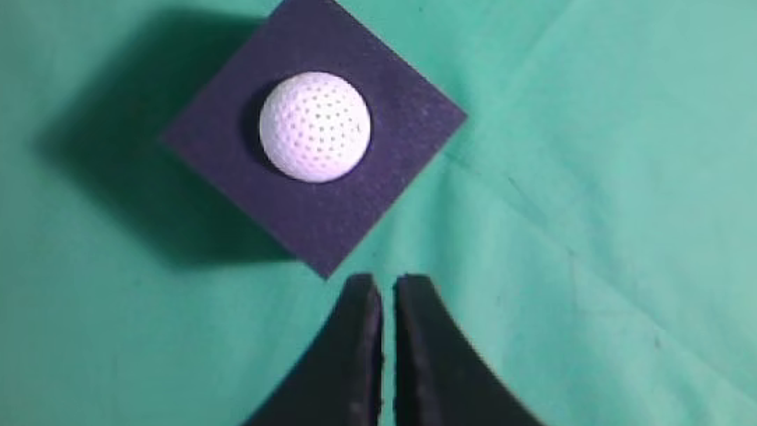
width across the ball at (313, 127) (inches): 1.6
